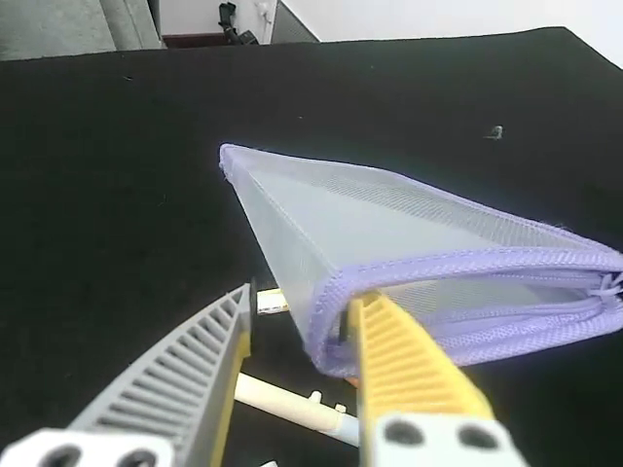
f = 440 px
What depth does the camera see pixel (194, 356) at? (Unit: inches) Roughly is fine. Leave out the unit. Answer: 4
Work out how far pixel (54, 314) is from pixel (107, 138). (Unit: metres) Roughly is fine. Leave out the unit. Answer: 0.17
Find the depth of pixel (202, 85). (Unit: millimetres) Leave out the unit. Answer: 405
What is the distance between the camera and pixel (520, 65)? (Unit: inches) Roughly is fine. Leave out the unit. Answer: 18
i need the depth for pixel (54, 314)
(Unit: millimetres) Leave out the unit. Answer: 265
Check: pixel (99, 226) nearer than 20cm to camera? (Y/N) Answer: N
